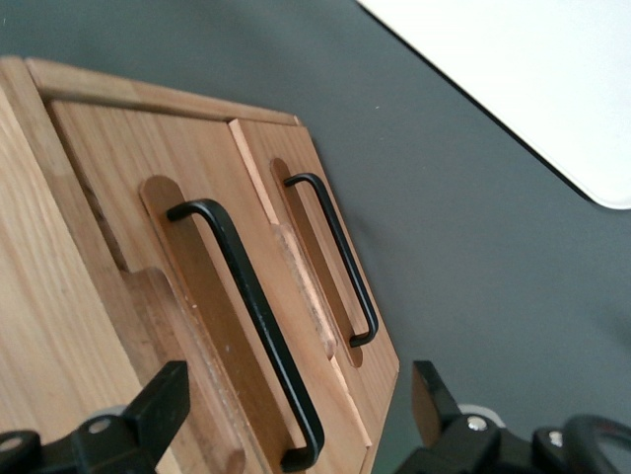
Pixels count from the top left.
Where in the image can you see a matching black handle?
(347,258)
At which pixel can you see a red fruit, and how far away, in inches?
not in this picture
